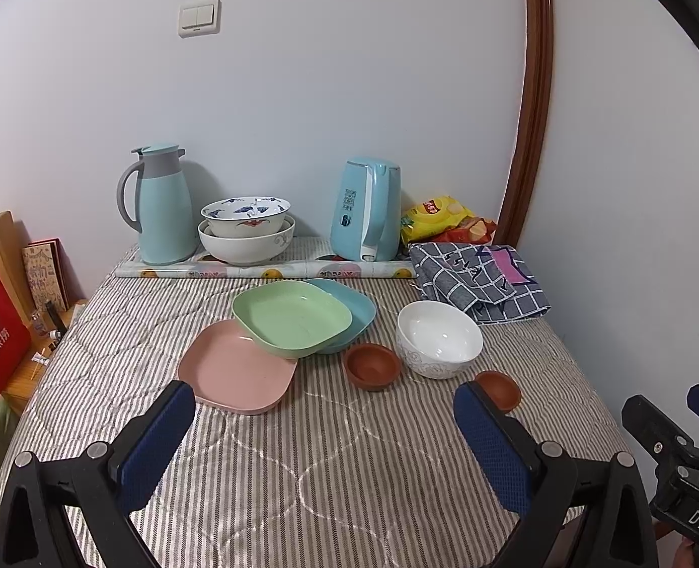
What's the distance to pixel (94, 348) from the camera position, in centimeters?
Around 34.8 centimeters.
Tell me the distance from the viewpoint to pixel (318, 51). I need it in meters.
Around 0.521 meters.
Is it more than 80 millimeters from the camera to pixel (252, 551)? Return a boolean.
True
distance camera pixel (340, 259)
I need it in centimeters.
Around 63.9 centimeters.
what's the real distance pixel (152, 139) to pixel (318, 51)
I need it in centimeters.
Around 41.5 centimeters.
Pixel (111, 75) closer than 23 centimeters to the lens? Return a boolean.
False
